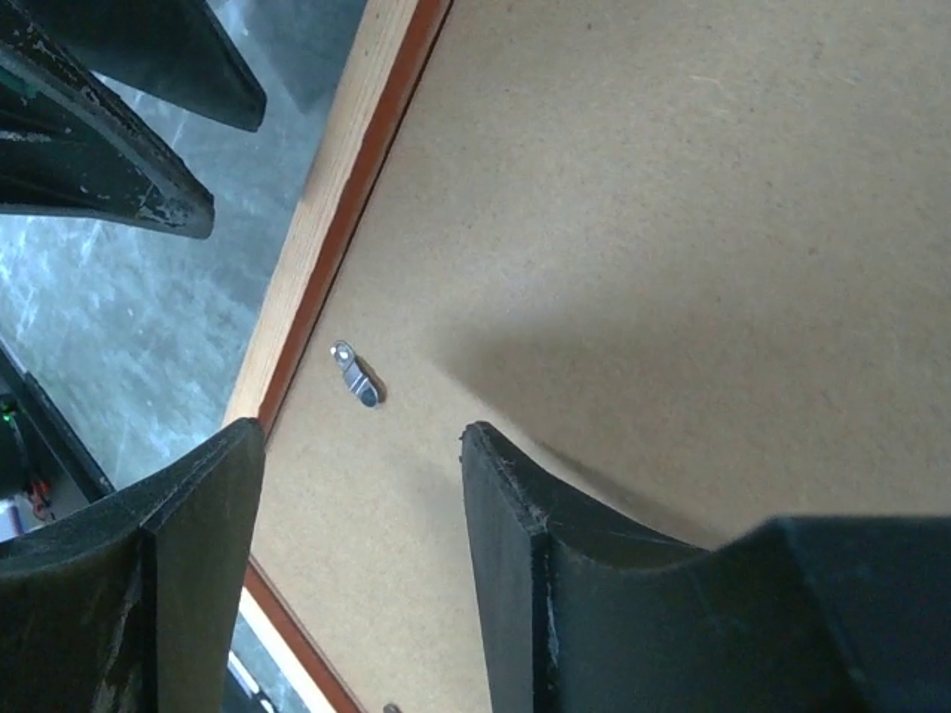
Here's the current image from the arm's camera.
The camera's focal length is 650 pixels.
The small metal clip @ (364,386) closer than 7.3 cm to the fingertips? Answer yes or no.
yes
